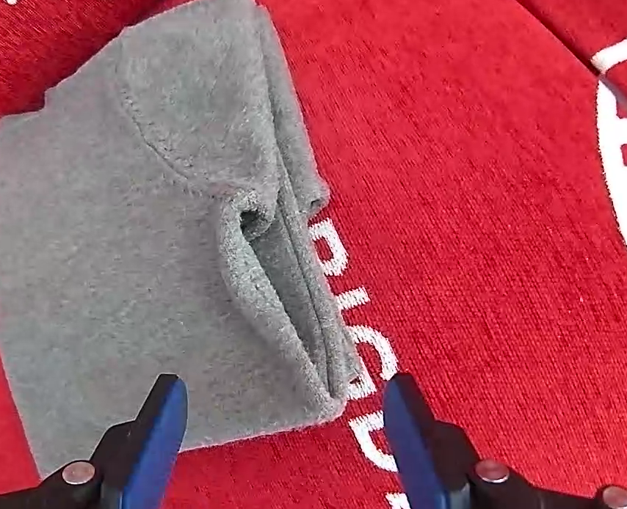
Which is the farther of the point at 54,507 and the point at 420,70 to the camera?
the point at 420,70

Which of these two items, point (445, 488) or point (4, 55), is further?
point (4, 55)

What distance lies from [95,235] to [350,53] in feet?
0.556

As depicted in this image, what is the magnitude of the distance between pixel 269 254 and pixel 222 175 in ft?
0.138

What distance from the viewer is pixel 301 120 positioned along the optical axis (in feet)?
0.716

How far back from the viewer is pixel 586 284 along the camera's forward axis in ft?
0.567

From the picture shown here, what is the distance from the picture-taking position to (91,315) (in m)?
0.204

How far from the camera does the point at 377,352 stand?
19.2cm

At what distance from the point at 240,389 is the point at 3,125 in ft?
0.955

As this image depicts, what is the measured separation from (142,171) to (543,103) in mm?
206

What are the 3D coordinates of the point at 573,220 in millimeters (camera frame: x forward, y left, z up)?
(181, -118, 16)

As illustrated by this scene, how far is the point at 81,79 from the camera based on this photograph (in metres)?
0.259

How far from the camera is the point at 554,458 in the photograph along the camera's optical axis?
0.160 meters

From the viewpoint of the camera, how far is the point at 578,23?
212 mm

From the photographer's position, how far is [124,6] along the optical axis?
27.9cm

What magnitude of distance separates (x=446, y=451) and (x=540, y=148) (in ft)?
0.543

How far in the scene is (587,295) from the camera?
0.563ft

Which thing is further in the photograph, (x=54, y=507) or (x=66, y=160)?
(x=66, y=160)

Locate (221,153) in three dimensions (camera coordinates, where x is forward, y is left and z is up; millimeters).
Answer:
(199, 41, 46)

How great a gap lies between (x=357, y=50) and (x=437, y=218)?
0.109 m

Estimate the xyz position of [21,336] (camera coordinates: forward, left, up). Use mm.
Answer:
(215, 165, -46)
